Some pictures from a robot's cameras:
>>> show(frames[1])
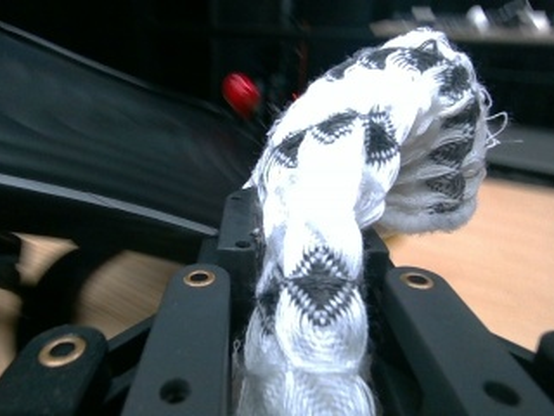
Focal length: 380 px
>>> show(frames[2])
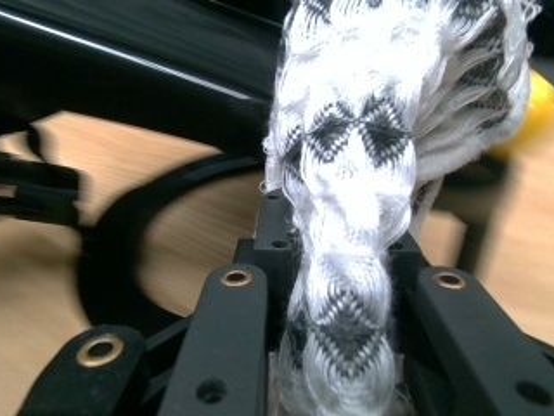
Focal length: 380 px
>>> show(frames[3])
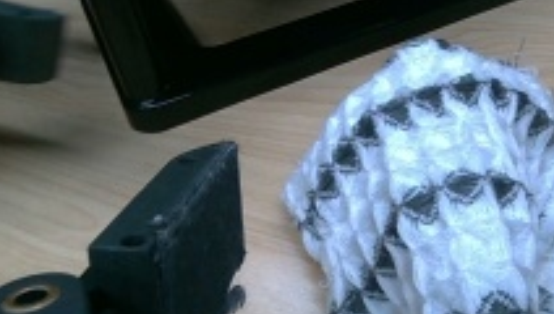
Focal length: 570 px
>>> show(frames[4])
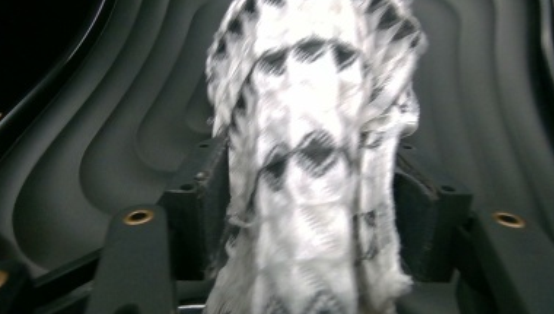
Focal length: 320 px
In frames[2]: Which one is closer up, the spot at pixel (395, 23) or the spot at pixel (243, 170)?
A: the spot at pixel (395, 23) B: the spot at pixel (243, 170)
A
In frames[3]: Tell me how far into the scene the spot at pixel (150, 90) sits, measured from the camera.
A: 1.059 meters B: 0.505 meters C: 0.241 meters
C
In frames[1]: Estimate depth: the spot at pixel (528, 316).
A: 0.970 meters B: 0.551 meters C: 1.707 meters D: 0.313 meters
D
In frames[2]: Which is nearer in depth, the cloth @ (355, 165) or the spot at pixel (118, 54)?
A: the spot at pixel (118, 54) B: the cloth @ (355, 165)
B
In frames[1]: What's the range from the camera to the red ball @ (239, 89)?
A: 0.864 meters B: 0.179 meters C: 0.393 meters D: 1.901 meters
C
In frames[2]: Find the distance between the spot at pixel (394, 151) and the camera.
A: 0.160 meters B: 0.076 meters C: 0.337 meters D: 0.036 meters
B
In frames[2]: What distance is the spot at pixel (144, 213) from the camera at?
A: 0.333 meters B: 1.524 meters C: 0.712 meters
A
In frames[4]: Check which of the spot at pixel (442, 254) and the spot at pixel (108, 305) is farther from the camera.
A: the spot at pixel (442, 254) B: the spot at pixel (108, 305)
A
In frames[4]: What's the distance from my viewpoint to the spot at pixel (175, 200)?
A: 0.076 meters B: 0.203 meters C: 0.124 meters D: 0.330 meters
A
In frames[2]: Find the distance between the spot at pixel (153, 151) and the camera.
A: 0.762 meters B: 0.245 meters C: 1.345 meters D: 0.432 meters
D
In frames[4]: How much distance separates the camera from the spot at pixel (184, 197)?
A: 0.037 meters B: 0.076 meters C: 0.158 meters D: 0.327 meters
B
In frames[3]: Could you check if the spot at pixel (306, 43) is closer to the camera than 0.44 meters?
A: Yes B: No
A
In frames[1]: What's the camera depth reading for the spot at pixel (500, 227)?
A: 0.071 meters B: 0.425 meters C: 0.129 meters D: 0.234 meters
B
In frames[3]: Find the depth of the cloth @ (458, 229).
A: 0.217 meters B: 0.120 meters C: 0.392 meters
B
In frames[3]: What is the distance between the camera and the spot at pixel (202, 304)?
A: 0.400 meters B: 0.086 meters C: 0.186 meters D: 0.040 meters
B
